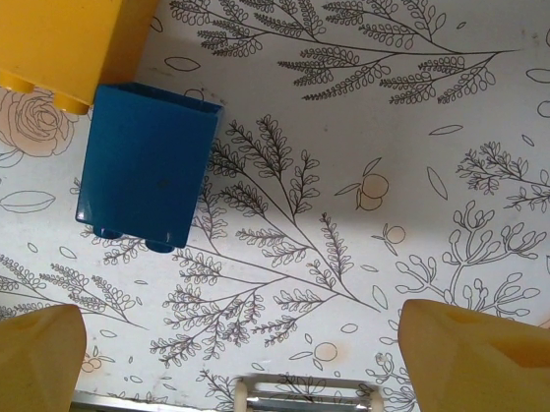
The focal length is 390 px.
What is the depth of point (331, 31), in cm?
12.1
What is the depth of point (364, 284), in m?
0.142
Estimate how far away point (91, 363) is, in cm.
15.4
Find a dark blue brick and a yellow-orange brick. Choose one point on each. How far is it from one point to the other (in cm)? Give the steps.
Dark blue brick: at (149, 166), depth ≈ 10.0 cm
Yellow-orange brick: at (68, 20), depth ≈ 9.2 cm
Gap across the image ≈ 3.9 cm
Depth gap = 10.0 - 9.2 = 0.8 cm
Distance = sqrt(gap across the image^2 + depth gap^2) = sqrt(3.9^2 + 0.8^2) = 4.0 cm
